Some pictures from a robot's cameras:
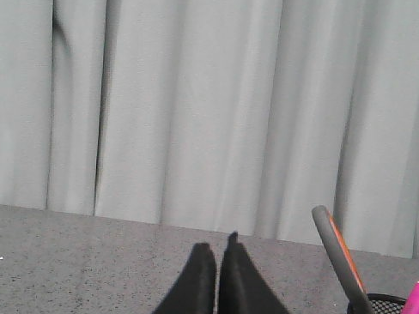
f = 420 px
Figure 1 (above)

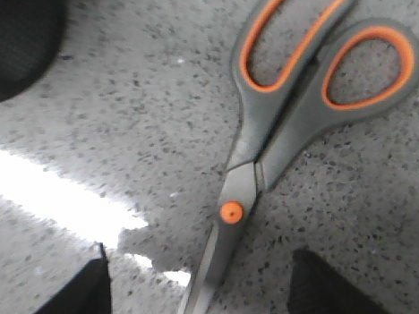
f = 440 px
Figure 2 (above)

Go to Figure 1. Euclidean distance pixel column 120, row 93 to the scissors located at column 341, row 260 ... 44 cm
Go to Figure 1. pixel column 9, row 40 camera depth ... 62 cm
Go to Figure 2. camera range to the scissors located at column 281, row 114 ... 20 cm
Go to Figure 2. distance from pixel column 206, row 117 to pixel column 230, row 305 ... 9 cm
